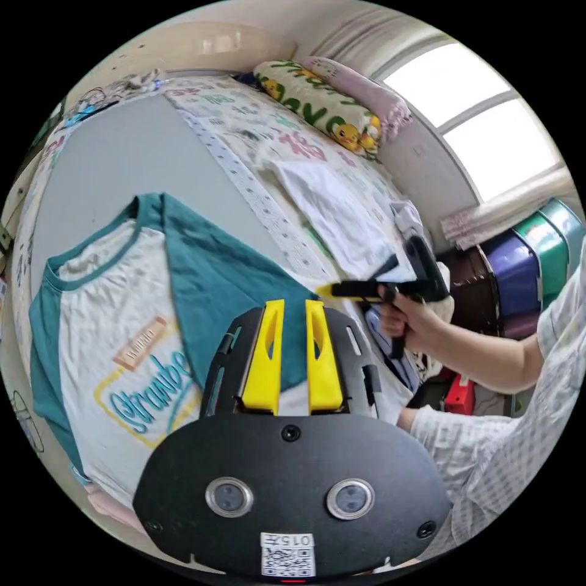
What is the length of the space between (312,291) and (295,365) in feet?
0.480

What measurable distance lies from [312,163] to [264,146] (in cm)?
17.7

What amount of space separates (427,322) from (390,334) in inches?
2.64

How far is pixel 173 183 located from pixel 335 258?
42.9 cm

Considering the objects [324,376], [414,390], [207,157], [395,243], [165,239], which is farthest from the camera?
[395,243]

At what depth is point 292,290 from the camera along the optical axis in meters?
0.319

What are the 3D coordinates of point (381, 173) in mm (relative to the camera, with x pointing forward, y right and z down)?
(1073, 715, -1035)

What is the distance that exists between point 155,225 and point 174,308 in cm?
15.5

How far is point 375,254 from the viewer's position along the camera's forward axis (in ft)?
1.649

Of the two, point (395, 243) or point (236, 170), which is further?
point (395, 243)

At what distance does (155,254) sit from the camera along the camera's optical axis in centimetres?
22.0

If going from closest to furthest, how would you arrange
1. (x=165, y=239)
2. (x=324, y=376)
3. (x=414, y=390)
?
(x=324, y=376), (x=165, y=239), (x=414, y=390)

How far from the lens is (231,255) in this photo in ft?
0.926

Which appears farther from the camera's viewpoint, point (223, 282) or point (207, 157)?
point (207, 157)

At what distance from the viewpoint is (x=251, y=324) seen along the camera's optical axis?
0.096m

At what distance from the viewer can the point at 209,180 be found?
30.4cm

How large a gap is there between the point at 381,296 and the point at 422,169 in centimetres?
172.8

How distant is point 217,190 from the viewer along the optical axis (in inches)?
12.20

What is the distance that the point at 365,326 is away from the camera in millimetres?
429

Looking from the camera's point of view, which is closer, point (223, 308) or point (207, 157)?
point (223, 308)

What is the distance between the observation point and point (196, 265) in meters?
0.252

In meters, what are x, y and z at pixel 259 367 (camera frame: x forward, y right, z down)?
(0.074, -0.016, 0.032)

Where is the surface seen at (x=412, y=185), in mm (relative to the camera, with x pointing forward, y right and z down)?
(1169, 1112, -1064)
